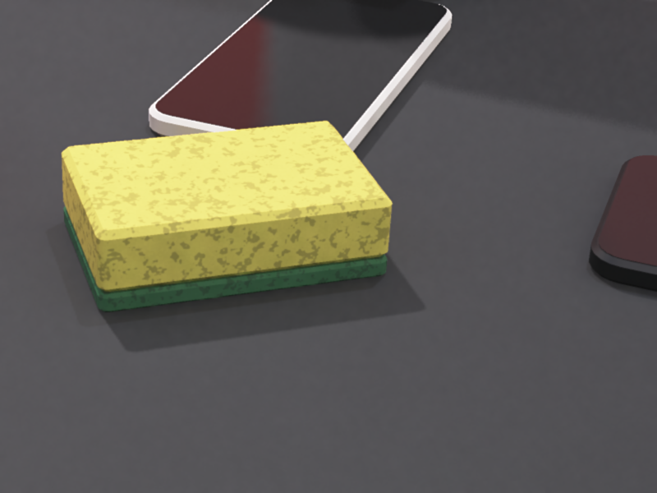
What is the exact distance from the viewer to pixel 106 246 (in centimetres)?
41.1

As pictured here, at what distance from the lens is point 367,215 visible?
434 mm

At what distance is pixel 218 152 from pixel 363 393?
98 mm

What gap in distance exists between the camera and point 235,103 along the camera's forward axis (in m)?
0.525

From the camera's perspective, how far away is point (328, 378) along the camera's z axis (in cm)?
40.1

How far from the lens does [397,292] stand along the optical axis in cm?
44.0

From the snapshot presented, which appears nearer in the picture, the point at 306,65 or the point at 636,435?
the point at 636,435

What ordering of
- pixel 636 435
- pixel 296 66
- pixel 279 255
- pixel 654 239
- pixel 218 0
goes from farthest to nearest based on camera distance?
pixel 218 0, pixel 296 66, pixel 654 239, pixel 279 255, pixel 636 435

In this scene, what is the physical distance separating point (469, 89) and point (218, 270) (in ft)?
0.577

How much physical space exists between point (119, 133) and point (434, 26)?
14.5 centimetres

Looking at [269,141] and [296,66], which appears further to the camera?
[296,66]

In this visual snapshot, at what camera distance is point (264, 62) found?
1.830ft

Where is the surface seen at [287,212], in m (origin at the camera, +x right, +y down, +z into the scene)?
(-0.012, -0.009, 0.426)

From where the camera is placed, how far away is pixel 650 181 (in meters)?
0.491

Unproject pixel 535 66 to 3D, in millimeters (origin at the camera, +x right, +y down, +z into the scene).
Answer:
(80, -69, 589)

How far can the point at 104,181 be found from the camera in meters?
0.435

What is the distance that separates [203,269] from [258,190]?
0.029 m
